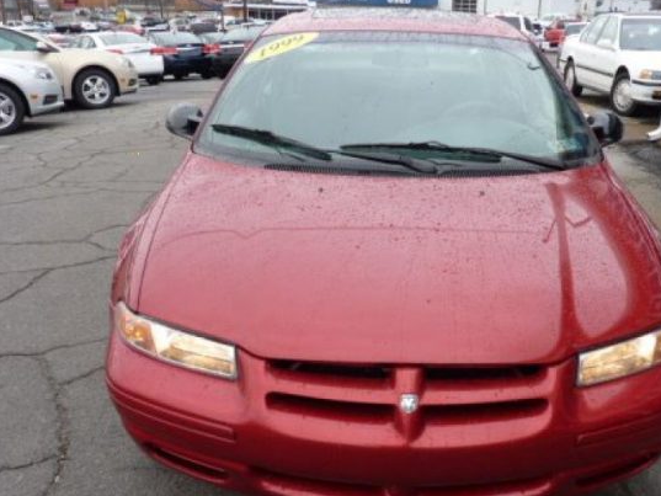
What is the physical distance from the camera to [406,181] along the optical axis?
7.98 ft

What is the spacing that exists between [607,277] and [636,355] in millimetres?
250

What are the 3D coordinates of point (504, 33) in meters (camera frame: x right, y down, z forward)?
(0.88, -1.08, 3.40)

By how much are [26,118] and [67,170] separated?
4.71 metres

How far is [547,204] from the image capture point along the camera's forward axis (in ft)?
7.50

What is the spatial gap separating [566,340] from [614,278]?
0.33m

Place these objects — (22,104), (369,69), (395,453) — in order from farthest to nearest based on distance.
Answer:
(22,104) > (369,69) > (395,453)

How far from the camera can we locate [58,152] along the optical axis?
8413mm

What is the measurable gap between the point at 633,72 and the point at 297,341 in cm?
939

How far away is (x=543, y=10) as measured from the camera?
7427 centimetres

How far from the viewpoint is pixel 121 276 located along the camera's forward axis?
2.25 metres

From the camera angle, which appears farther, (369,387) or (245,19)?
(245,19)

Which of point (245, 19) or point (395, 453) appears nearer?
point (395, 453)

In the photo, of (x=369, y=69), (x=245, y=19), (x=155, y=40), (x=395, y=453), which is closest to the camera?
(x=395, y=453)

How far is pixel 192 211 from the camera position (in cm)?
234

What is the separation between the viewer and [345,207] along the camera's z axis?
2.25m

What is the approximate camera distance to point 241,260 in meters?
2.04

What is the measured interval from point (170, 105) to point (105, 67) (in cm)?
125

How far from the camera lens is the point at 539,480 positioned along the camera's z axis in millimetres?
1749

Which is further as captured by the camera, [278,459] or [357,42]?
[357,42]

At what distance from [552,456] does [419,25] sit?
2360 millimetres

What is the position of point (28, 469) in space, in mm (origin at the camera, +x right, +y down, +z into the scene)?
(-1074, 793, 2452)

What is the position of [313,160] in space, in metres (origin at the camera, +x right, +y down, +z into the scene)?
(-0.06, -0.33, 2.60)
